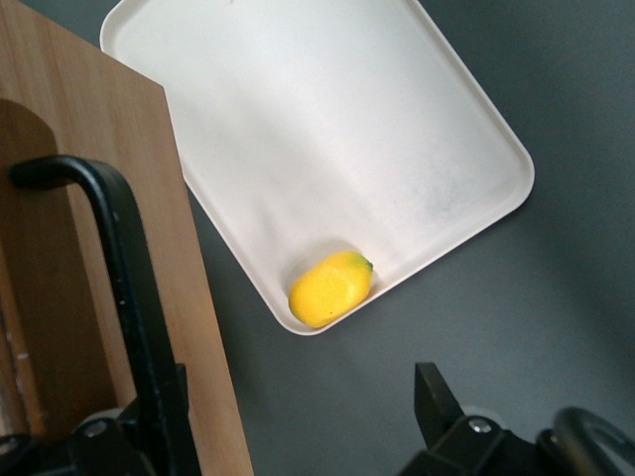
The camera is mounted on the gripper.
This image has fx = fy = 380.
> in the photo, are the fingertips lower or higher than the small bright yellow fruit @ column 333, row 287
lower
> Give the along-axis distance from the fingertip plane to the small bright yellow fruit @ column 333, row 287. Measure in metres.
roughly 0.168 m
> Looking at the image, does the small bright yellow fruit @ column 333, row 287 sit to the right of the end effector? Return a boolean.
true
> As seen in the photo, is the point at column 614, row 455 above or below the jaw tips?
below
